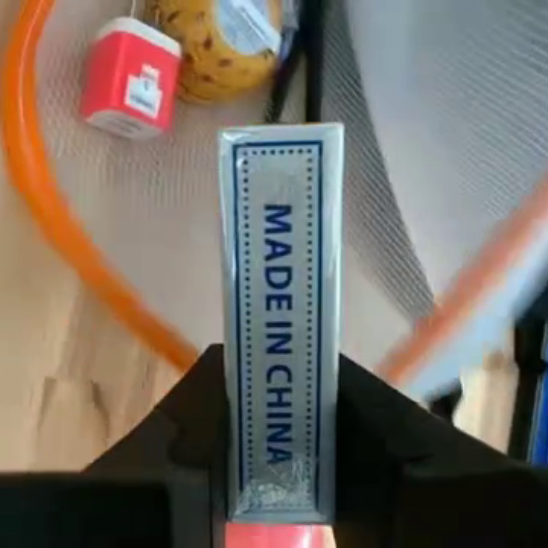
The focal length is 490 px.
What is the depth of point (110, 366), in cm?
23.4
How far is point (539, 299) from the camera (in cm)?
37.3
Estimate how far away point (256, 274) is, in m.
0.078
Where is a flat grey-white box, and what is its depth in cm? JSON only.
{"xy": [279, 289], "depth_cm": 7.8}
